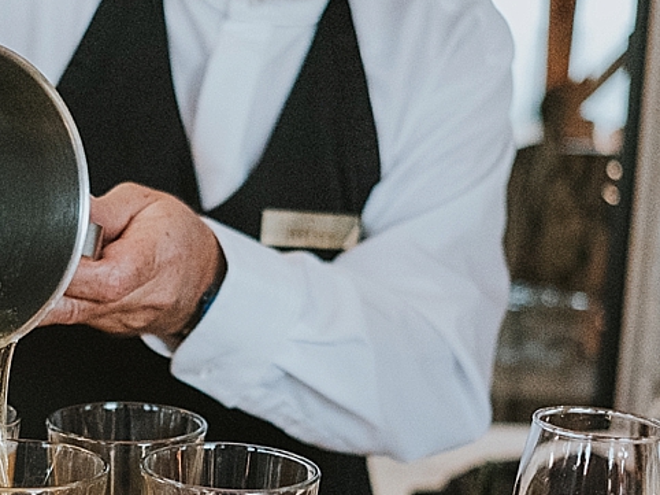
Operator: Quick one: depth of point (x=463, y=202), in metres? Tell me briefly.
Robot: Looking through the camera, point (x=463, y=202) is about 1.32 m away.
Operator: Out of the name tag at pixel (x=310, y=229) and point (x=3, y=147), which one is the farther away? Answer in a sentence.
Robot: Of the name tag at pixel (x=310, y=229) and point (x=3, y=147), the one with the larger depth is the name tag at pixel (x=310, y=229).
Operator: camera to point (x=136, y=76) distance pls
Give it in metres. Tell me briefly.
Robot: Looking through the camera, point (x=136, y=76) is about 1.30 m away.
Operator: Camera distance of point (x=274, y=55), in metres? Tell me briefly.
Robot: The distance from the camera to point (x=274, y=55) is 1.31 m.
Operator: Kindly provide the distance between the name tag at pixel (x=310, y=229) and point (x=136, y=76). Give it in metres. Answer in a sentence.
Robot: The direct distance between the name tag at pixel (x=310, y=229) and point (x=136, y=76) works out to 0.16 m.
